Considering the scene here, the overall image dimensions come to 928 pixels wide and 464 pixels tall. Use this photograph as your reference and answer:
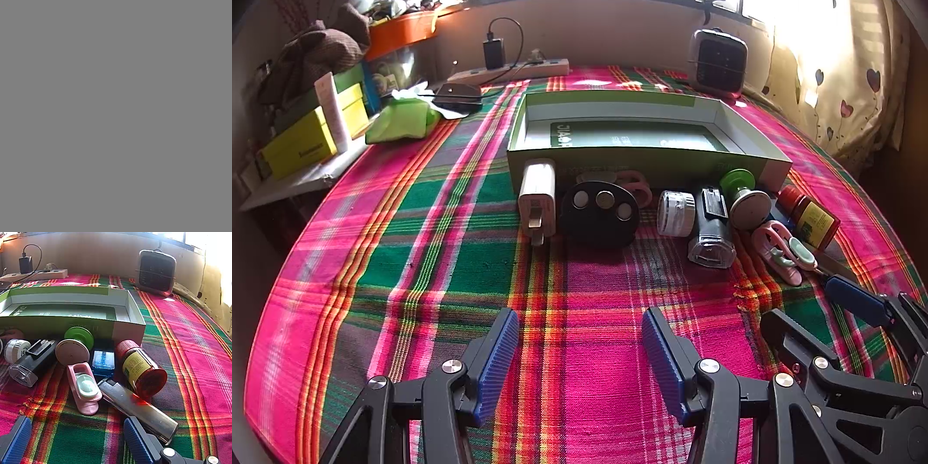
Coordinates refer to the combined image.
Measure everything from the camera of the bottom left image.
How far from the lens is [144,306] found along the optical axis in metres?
0.360

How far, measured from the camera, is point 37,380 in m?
0.141

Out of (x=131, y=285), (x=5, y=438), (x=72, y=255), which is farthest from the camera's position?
(x=72, y=255)

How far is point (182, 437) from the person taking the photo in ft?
0.389

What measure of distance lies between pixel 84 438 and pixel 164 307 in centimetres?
36.0

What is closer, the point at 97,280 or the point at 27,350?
the point at 27,350

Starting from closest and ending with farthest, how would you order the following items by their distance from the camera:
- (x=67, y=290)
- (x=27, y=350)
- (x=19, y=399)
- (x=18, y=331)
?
1. (x=19, y=399)
2. (x=27, y=350)
3. (x=18, y=331)
4. (x=67, y=290)

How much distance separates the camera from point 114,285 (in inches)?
19.85

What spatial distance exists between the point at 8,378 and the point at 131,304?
222mm

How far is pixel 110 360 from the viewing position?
0.526 feet

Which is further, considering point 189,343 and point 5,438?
point 189,343

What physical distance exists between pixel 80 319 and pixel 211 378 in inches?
7.14

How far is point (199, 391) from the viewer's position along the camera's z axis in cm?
16.9

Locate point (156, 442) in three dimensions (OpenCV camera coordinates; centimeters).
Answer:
(2.6, 5.1, 8.0)

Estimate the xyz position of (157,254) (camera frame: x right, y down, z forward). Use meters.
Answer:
(0.137, -0.275, 0.424)

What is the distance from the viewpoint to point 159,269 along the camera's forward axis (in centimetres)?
44.2

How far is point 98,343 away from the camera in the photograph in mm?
189

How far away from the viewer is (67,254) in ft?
2.004

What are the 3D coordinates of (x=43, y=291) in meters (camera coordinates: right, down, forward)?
(-0.138, -0.119, 0.296)

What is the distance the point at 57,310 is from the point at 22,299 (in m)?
0.101

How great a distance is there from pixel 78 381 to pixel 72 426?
0.118ft

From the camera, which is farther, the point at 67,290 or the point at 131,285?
the point at 131,285

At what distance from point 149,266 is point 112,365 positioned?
405mm
